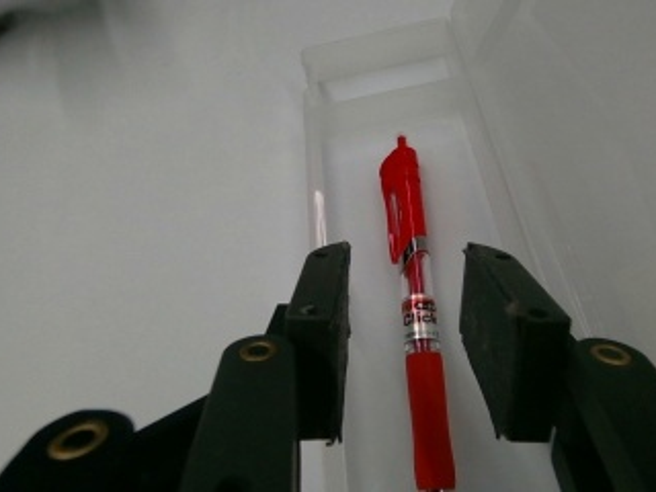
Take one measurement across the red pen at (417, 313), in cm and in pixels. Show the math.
Real size ≈ 1.1 cm
Endpoints: (402, 315), (435, 311)
Apparent size = √((435 - 402)² + (315 - 311)²) = 33 px
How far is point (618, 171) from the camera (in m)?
0.175
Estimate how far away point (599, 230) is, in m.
0.163
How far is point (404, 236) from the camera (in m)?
0.162
